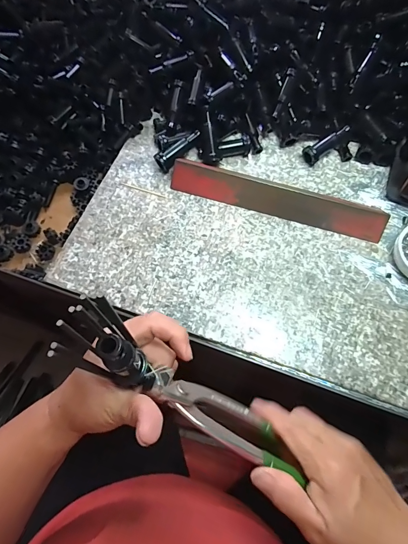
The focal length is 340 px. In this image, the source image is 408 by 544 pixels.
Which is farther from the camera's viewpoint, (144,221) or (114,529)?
(144,221)

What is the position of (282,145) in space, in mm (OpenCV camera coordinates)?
(108, -173, 447)

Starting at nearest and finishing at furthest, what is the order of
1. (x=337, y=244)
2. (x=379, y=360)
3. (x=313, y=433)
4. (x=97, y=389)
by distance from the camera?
(x=97, y=389)
(x=313, y=433)
(x=379, y=360)
(x=337, y=244)

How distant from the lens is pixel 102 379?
0.795 ft

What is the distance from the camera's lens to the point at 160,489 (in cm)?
37.7

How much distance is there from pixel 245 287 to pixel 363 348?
13.8cm

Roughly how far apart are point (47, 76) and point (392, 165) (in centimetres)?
46.6

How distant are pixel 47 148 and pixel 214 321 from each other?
316mm

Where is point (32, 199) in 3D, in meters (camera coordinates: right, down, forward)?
(-0.214, -0.091, 0.423)

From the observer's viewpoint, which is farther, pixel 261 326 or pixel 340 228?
pixel 340 228

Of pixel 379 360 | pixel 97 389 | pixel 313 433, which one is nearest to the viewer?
pixel 97 389

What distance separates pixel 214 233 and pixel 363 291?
0.598 ft

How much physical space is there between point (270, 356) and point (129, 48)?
426 mm

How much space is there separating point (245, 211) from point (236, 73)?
0.177 meters

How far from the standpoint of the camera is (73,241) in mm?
390

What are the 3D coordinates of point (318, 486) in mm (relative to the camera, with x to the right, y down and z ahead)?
(82, 153, 242)

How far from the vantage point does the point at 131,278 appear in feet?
1.225

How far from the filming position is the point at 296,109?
450mm

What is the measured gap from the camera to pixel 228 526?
325 millimetres

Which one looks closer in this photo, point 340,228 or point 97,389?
point 97,389

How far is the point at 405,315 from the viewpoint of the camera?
361mm

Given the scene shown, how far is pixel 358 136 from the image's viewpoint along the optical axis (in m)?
0.446

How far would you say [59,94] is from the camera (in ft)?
1.425
